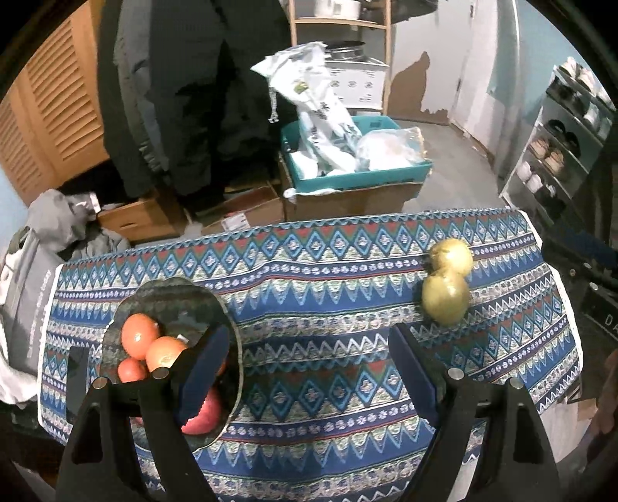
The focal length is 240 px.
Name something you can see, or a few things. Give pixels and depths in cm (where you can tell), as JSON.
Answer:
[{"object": "red apple", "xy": [206, 415], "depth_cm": 19.1}, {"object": "patterned tablecloth", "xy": [309, 270], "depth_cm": 32.8}, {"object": "wooden shelf", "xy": [340, 22]}, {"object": "teal crate", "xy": [359, 178], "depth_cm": 49.2}, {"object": "dark glass bowl", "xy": [185, 297]}, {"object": "shoe rack", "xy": [559, 146]}]

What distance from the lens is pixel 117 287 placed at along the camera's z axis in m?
0.326

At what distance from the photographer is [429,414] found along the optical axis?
0.061 meters

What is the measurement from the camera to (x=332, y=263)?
1.114 ft

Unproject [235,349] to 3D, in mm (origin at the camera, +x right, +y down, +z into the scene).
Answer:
(-78, 96, 236)

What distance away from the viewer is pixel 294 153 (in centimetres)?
57.1

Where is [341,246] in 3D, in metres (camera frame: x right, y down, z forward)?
(0.050, -0.020, 0.351)

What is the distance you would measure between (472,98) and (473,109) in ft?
0.283

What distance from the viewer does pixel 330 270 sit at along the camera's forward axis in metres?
0.334

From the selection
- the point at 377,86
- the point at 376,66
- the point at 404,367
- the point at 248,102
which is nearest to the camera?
the point at 404,367

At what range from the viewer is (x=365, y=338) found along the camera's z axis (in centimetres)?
28.6

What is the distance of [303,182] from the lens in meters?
0.473

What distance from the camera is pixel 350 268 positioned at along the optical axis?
1.112 feet

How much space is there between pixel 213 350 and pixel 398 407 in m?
0.251

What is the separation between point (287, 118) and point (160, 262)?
48.3 centimetres

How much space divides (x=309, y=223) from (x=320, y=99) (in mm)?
377

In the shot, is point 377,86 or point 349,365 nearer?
point 349,365

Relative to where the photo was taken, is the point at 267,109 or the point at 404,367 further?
the point at 267,109
